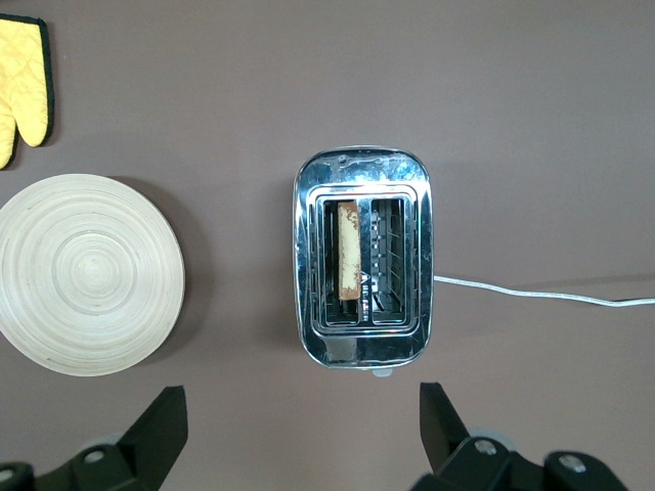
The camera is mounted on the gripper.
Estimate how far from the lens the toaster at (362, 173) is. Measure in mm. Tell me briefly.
426mm or so.
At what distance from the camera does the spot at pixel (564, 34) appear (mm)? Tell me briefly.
Maybe 585mm.
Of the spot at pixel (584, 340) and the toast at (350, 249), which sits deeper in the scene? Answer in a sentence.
The spot at pixel (584, 340) is deeper.
